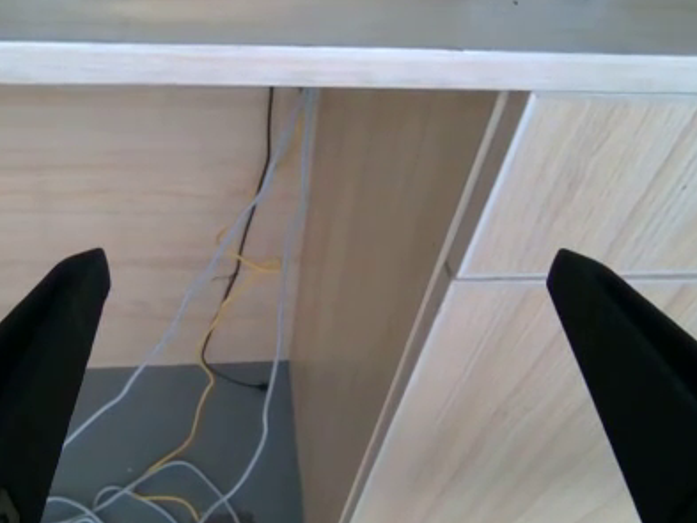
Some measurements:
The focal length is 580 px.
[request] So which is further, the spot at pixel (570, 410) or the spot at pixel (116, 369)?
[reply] spot at pixel (116, 369)
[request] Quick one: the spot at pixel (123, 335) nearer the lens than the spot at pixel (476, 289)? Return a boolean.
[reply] false
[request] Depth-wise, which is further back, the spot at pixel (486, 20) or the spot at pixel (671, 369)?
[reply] spot at pixel (486, 20)
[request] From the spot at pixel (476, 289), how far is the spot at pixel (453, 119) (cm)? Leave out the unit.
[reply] 11.2
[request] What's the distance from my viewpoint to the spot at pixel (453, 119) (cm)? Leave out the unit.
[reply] 36.6
